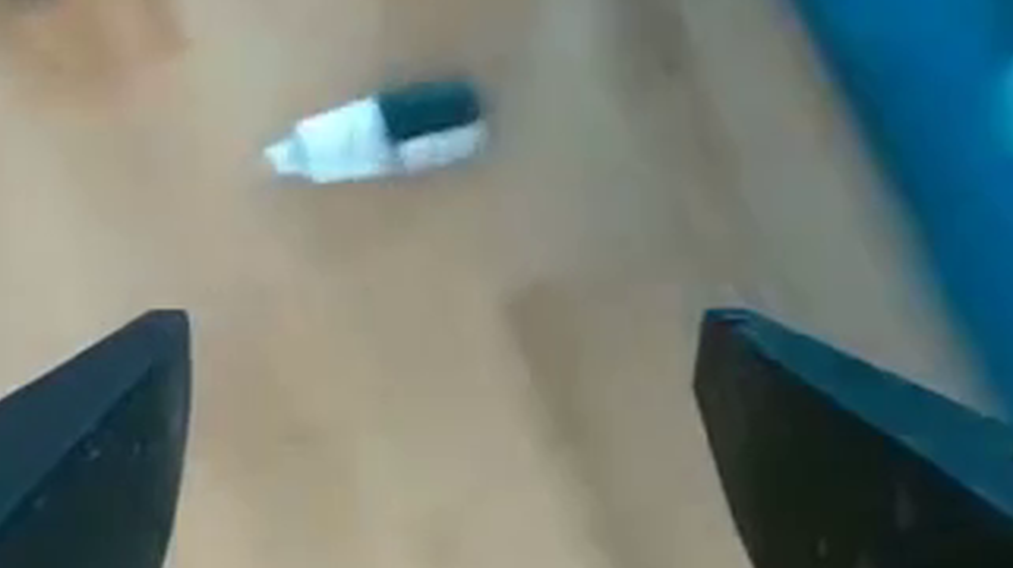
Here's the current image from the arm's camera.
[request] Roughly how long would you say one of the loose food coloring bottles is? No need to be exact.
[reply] Somewhere around 50 millimetres.
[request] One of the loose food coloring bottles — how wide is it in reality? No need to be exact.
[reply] I'd say 18 millimetres.
